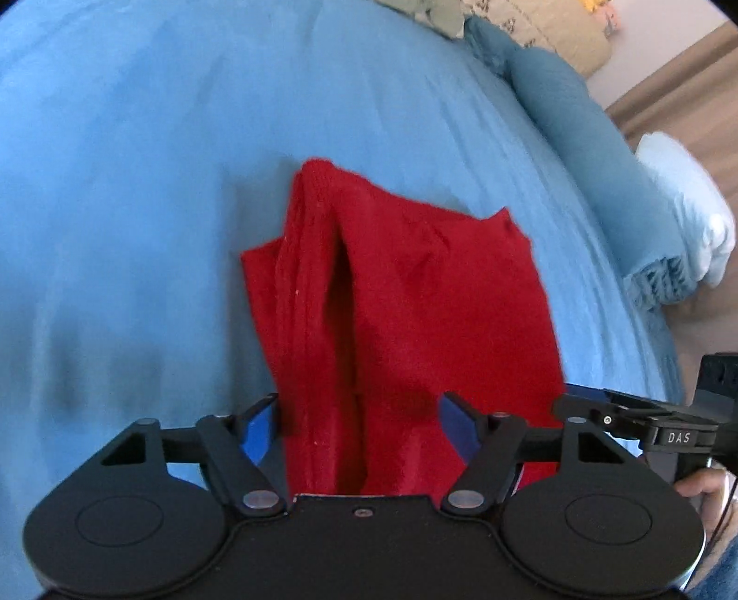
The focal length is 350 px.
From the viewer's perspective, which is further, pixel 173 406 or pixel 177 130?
pixel 177 130

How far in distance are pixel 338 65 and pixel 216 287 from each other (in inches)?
11.28

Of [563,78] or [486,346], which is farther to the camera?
[563,78]

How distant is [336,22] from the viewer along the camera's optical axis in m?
0.362

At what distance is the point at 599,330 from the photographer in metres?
0.394

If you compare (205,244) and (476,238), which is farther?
(476,238)

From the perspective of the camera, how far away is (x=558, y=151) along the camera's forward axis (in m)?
0.683

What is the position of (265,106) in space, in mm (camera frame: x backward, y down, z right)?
(-211, -141, -74)

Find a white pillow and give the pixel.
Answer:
(689, 207)

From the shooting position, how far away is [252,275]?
0.498 ft

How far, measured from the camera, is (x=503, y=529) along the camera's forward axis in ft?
0.153

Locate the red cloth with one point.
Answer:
(414,323)

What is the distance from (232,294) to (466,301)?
13.1 centimetres

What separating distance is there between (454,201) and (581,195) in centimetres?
52.2

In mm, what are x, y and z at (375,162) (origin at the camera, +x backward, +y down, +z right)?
(-250, -107, 5)

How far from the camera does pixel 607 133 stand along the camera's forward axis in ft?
1.948

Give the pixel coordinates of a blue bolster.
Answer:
(600, 160)

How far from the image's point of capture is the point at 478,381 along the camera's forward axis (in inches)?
7.02

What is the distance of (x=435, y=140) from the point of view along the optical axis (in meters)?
0.327

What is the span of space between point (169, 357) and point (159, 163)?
10.6 centimetres
